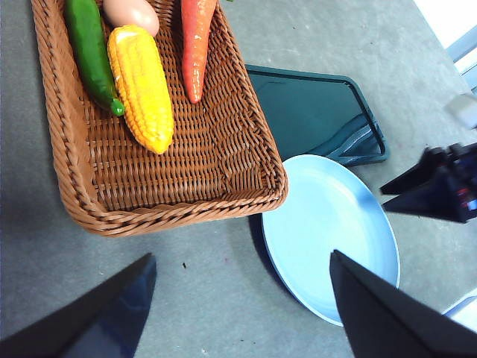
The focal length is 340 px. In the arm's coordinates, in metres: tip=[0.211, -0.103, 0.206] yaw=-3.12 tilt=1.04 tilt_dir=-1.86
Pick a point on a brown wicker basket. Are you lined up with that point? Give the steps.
Brown wicker basket: pixel (224, 159)
Spot straight below the gripper: (134, 343)
Error right in the picture ≈ 0.057 m
Error up in the picture ≈ 0.179 m
Picture right, in the arm's axes = (cos(yaw), sin(yaw)) = (cos(-3.12), sin(-3.12)) = (-1.000, -0.022)
Picture up, in the arm's axes = (-sin(yaw), cos(yaw)) = (0.022, -1.000)
Move = error right * picture right + error up * picture up = 0.057 * (-1.000, -0.022) + 0.179 * (0.022, -1.000) = (-0.053, -0.180) m
Goal = tip + move = (0.211, -0.103) + (-0.053, -0.180) = (0.158, -0.283) m
Length of the move = sqrt((-0.053)^2 + (-0.180)^2) = 0.188 m
Lined up (within 0.02 m)? 0.188 >= 0.02, so no
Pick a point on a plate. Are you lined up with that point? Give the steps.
Plate: pixel (328, 232)
Spot straight below the gripper: (134, 343)
Error right in the picture ≈ 0.210 m
Error up in the picture ≈ 0.137 m
Picture right, in the arm's axes = (cos(yaw), sin(yaw)) = (cos(-3.12), sin(-3.12)) = (-1.000, -0.022)
Picture up, in the arm's axes = (-sin(yaw), cos(yaw)) = (0.022, -1.000)
Move = error right * picture right + error up * picture up = 0.210 * (-1.000, -0.022) + 0.137 * (0.022, -1.000) = (-0.207, -0.142) m
Goal = tip + move = (0.211, -0.103) + (-0.207, -0.142) = (0.004, -0.245) m
Length of the move = sqrt((-0.207)^2 + (-0.142)^2) = 0.251 m
Lined up (within 0.02 m)? 0.251 >= 0.02, so no
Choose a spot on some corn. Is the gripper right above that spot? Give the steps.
Corn: pixel (142, 85)
Spot straight below the gripper: (134, 343)
Error right in the picture ≈ -0.044 m, after correcting for the viewing angle (in raw pixels, the point is right of the landing spot)
Error up in the picture ≈ 0.197 m
Picture right, in the arm's axes = (cos(yaw), sin(yaw)) = (cos(-3.12), sin(-3.12)) = (-1.000, -0.022)
Picture up, in the arm's axes = (-sin(yaw), cos(yaw)) = (0.022, -1.000)
Move = error right * picture right + error up * picture up = -0.044 * (-1.000, -0.022) + 0.197 * (0.022, -1.000) = (0.048, -0.196) m
Goal = tip + move = (0.211, -0.103) + (0.048, -0.196) = (0.259, -0.299) m
Length of the move = sqrt(0.048^2 + (-0.196)^2) = 0.202 m
Lined up (within 0.02 m)? 0.202 >= 0.02, so no
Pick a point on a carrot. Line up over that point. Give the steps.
Carrot: pixel (195, 45)
Spot straight below the gripper: (134, 343)
Error right in the picture ≈ 0.000 m
Error up in the picture ≈ 0.288 m
Picture right, in the arm's axes = (cos(yaw), sin(yaw)) = (cos(-3.12), sin(-3.12)) = (-1.000, -0.022)
Picture up, in the arm's axes = (-sin(yaw), cos(yaw)) = (0.022, -1.000)
Move = error right * picture right + error up * picture up = 0.000 * (-1.000, -0.022) + 0.288 * (0.022, -1.000) = (0.006, -0.288) m
Goal = tip + move = (0.211, -0.103) + (0.006, -0.288) = (0.217, -0.391) m
Length of the move = sqrt(0.006^2 + (-0.288)^2) = 0.288 m
Already lined up (within 0.02 m)? 0.288 >= 0.02, so no
